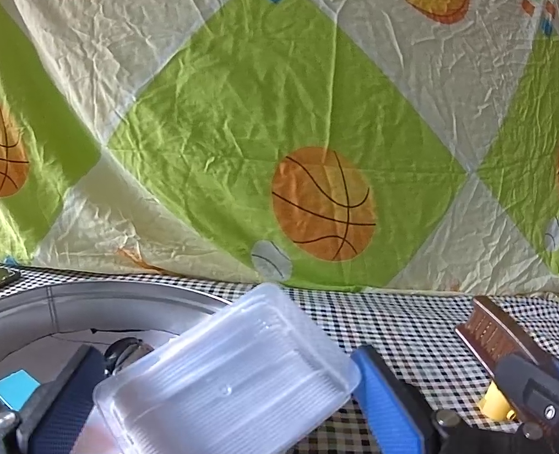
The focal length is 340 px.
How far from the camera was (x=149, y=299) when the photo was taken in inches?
11.62

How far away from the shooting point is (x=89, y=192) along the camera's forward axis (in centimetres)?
43.7

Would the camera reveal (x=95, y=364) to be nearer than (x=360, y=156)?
Yes

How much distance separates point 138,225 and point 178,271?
9.1 cm

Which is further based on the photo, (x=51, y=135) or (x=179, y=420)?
(x=51, y=135)

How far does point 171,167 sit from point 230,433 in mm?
402

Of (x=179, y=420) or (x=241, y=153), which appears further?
(x=241, y=153)

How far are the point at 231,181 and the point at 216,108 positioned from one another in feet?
0.326

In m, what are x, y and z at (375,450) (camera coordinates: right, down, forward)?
(0.077, 0.159, 0.199)

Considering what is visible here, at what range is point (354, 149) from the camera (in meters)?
0.445

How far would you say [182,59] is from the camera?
395mm

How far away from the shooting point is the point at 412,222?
481 mm

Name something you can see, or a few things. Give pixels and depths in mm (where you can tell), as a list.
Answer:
- blue cube (14, 385): 154 mm
- basketball-print sheet (235, 101): 415 mm
- clear plastic box (231, 398)

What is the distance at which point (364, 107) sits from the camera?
0.434 metres

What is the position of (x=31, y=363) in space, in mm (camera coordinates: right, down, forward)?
(-217, 119, 220)

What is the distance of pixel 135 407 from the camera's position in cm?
8.4

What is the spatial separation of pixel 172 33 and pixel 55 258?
376 mm

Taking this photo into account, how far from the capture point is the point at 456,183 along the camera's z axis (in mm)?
471
